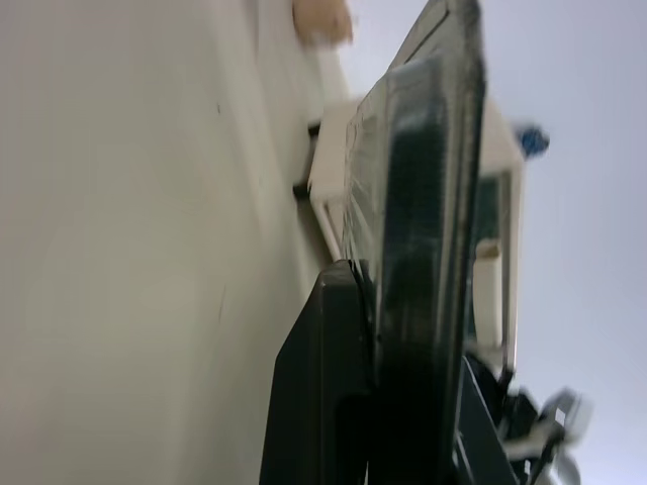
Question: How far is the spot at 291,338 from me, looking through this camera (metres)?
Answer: roughly 0.067 m

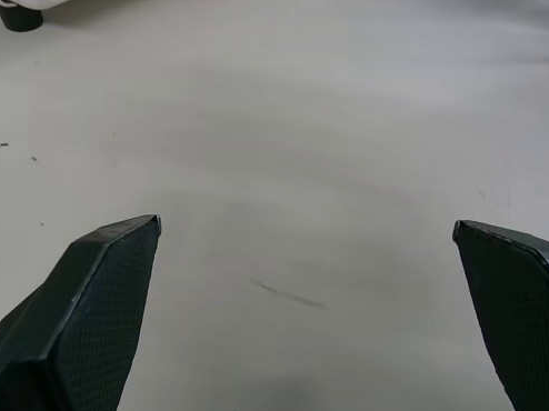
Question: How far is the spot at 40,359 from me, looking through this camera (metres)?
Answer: roughly 0.056 m

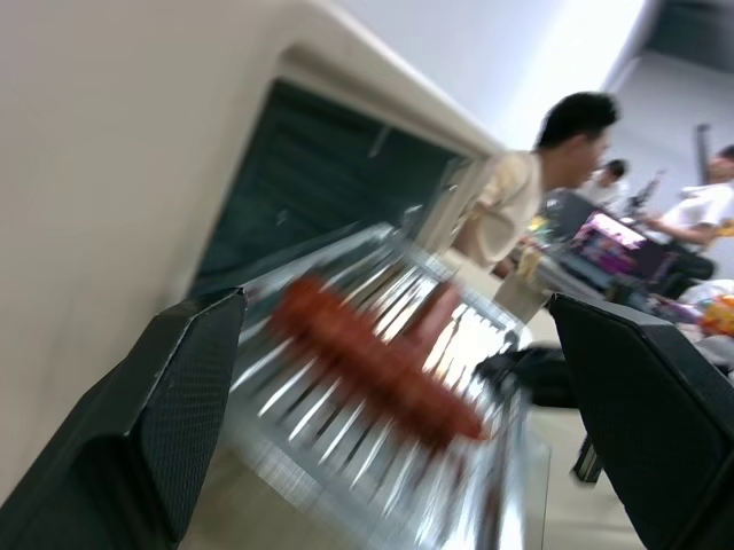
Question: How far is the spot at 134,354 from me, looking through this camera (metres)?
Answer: roughly 0.068 m

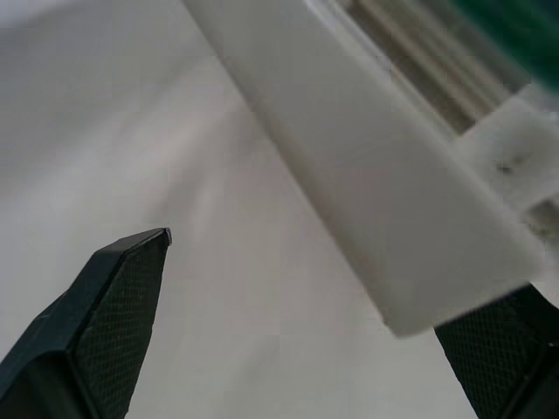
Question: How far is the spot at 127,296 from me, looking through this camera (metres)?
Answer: roughly 0.070 m

